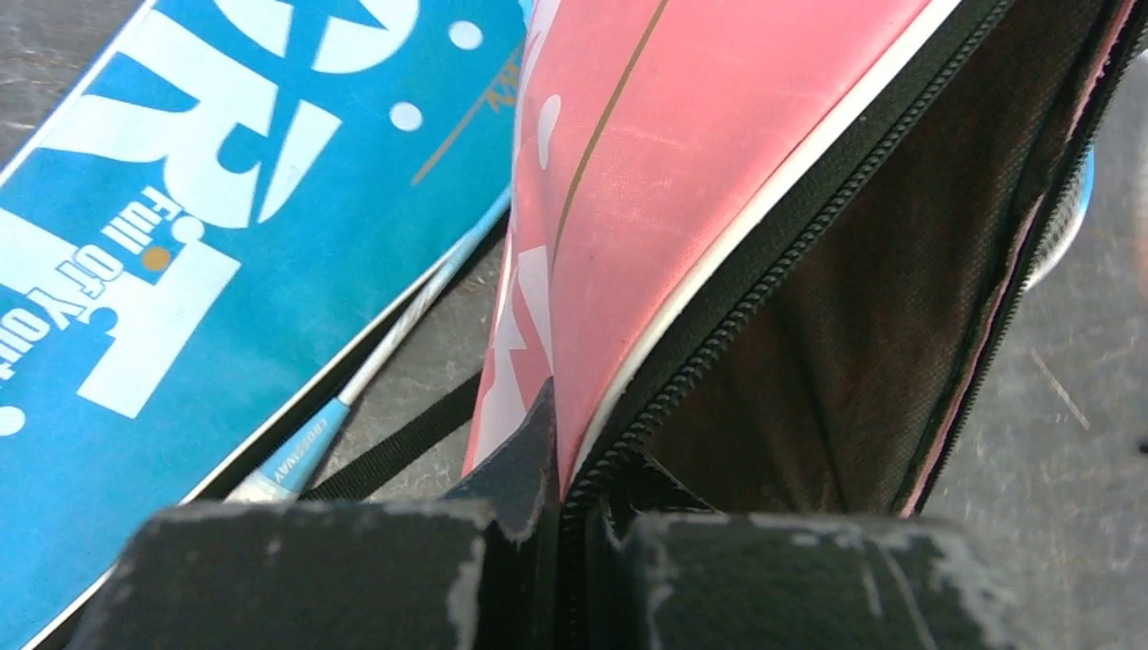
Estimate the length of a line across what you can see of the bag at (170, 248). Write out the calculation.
Real span ≈ 17.2 cm
Endpoints: (36, 132), (330, 387)
Span in the image = sqrt((330 - 36)^2 + (387 - 132)^2) = 389 px
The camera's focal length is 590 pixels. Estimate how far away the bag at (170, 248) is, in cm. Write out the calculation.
Depth = focal length * real span / span in the image = 590 * 17.2 / 389 = 26.1 cm
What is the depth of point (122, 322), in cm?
25.8
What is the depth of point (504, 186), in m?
0.316
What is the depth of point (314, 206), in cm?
29.0
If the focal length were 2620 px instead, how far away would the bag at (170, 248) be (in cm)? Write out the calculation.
Depth = focal length * real span / span in the image = 2620 * 17.2 / 389 = 115.8 cm
